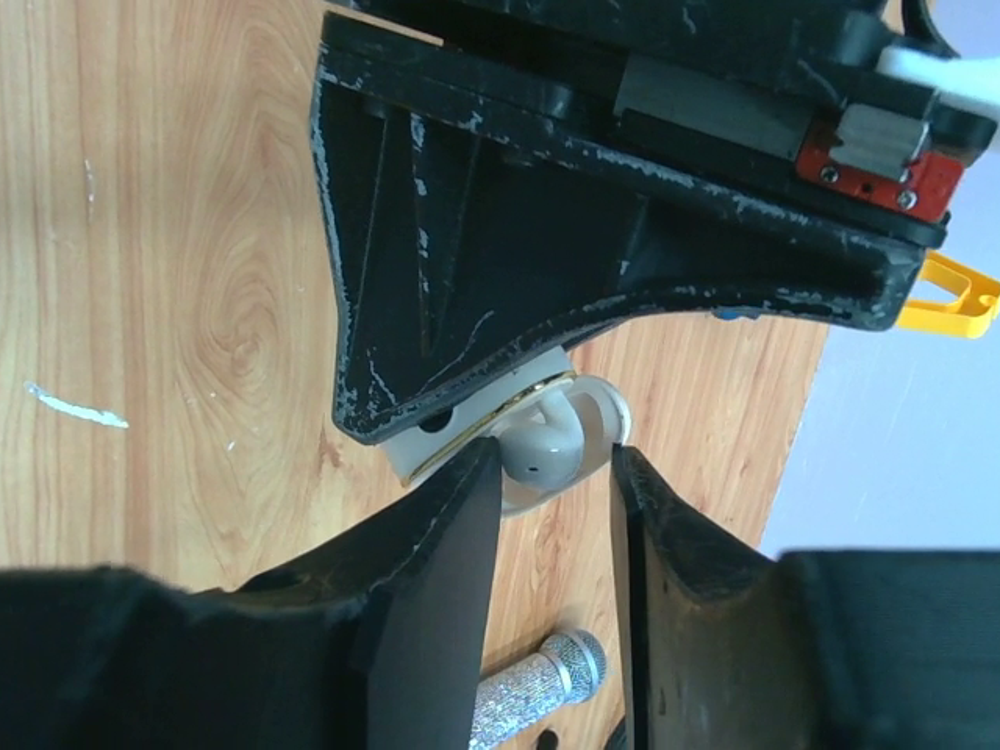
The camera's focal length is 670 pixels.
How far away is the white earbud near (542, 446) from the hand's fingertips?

0.7 centimeters

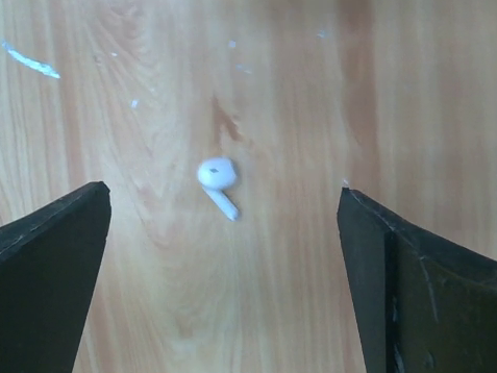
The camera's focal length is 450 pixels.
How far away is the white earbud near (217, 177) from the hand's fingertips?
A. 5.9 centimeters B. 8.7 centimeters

A

